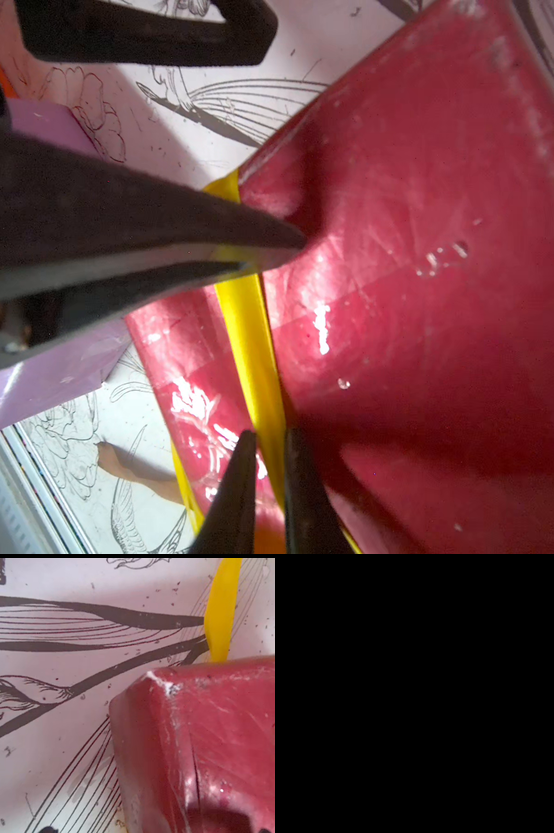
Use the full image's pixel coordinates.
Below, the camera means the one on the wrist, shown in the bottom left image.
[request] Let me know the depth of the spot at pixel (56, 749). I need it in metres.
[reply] Close to 0.150 metres.
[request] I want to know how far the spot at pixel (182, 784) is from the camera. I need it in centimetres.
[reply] About 8.6 centimetres.
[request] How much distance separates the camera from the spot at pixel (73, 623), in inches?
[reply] The spot at pixel (73, 623) sits about 6.3 inches away.
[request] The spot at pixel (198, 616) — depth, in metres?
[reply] Roughly 0.185 metres from the viewpoint.
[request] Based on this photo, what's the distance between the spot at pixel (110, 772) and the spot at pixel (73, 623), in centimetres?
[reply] Close to 8.1 centimetres.
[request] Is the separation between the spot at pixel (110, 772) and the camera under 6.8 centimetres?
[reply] no
